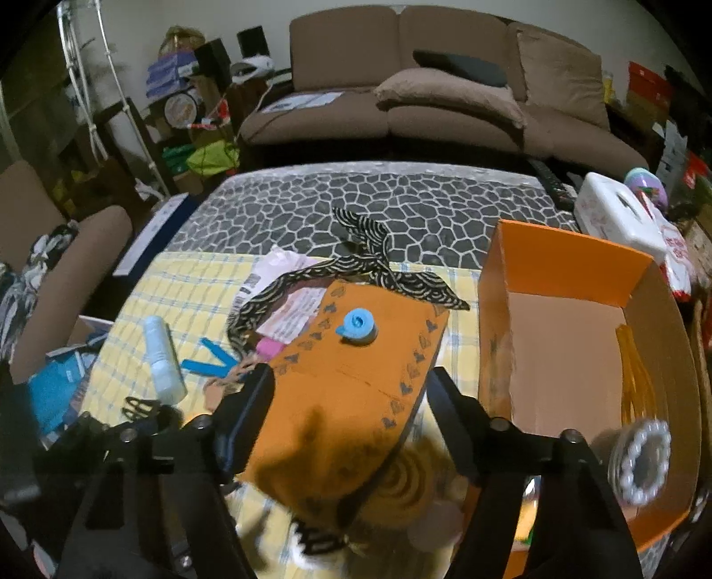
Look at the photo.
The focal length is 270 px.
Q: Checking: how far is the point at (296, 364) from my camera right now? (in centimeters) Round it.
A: 22
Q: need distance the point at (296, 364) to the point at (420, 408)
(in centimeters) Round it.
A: 12
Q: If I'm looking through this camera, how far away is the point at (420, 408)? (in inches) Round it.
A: 9
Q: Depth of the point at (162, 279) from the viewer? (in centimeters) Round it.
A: 37
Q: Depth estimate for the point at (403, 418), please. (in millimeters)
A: 200
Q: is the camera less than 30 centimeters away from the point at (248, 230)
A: Nope
